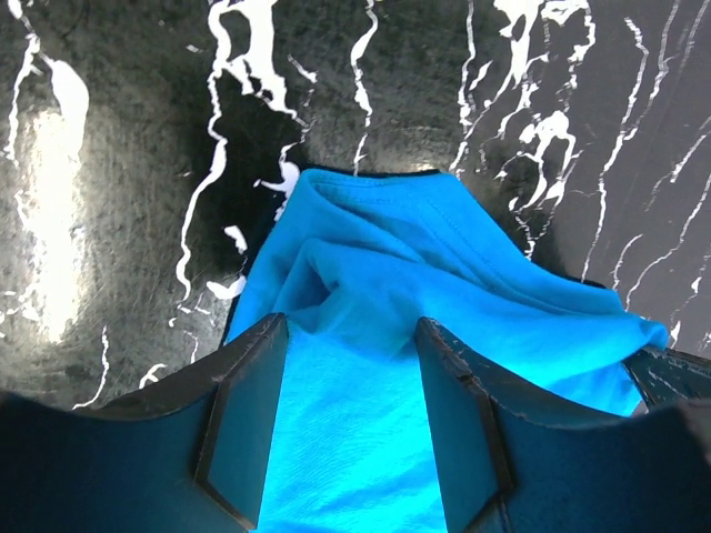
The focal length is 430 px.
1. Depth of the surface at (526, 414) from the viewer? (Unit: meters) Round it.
around 0.07 m
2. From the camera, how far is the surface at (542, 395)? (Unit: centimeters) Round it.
around 8 cm
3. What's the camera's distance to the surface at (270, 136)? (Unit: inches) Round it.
around 6 in
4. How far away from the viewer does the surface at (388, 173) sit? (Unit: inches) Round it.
around 7 in
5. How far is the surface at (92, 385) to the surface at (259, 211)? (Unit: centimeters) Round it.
around 9 cm
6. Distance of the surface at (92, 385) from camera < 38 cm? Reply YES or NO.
YES
